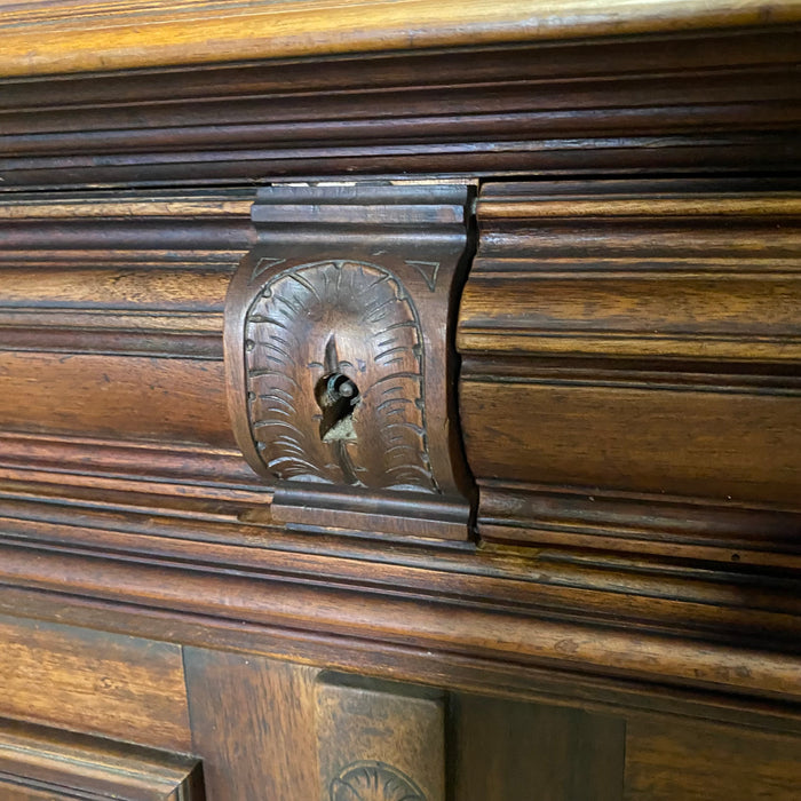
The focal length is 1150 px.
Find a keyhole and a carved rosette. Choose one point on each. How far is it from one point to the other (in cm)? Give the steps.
Keyhole: pixel (336, 406), depth ≈ 41.5 cm
Carved rosette: pixel (353, 349), depth ≈ 39.9 cm
Offset in the image plane ≈ 2.1 cm
Depth offset = 41.5 − 39.9 = 1.6 cm
Straight-line distance = √(offset in the image plane² + depth offset²) = √(2.1² + 1.6²) = 2.6 cm
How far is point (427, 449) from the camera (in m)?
0.403
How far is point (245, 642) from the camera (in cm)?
45.9
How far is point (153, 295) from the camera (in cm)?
42.7
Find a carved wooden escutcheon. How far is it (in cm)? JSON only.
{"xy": [353, 356], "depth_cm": 39.9}
